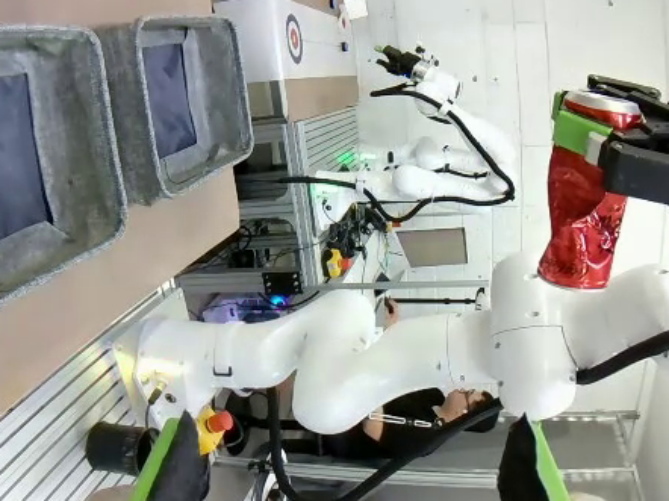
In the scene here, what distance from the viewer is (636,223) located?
2.743 metres

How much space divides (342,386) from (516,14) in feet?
8.191

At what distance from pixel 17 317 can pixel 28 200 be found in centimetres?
12.7

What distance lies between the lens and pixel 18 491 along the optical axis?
1.788 ft

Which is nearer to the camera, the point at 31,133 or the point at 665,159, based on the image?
the point at 665,159

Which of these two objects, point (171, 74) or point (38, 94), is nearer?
point (38, 94)

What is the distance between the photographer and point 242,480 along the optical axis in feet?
3.520

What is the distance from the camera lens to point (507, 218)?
285.9 centimetres

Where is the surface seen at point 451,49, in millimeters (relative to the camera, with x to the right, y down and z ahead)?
(610, -1048, 2686)

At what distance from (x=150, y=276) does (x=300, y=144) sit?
1.045 m

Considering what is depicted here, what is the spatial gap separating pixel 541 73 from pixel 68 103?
2614 mm

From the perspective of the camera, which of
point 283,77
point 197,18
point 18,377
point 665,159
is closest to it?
point 665,159

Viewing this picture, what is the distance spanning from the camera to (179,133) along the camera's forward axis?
77.9cm

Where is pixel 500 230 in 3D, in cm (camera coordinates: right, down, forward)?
(89.4, -11.5, 287.6)

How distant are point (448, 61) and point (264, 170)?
1439mm

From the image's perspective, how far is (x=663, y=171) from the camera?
28.5 cm

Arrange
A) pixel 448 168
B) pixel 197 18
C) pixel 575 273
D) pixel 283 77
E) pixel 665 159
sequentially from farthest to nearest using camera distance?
pixel 448 168 → pixel 283 77 → pixel 197 18 → pixel 575 273 → pixel 665 159

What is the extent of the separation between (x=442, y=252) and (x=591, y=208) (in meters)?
2.163

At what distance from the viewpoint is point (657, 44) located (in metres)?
2.452

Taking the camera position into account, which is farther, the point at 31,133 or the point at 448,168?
the point at 448,168

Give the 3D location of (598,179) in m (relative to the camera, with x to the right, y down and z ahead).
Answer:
(0.167, -0.047, 0.319)

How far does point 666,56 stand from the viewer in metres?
2.457

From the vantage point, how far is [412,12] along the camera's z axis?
2662 mm
